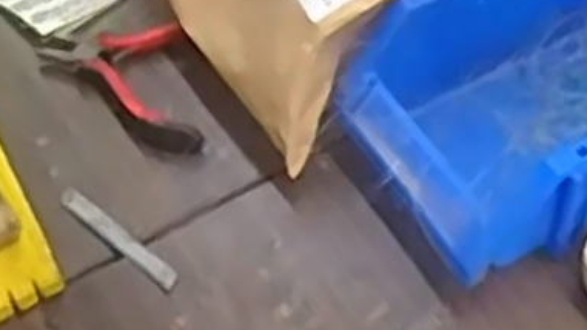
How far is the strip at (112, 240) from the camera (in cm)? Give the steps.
Opposite edges: (63, 193), (175, 286)
Physical size ≈ 6.8 cm
Size in pixels = √((175 - 63)² + (286 - 193)²) = 146 px
Focal length ≈ 1120 px
Distance = focal length · physical size / size in pixels = 1120 · 6.8 / 146 = 52.2 cm
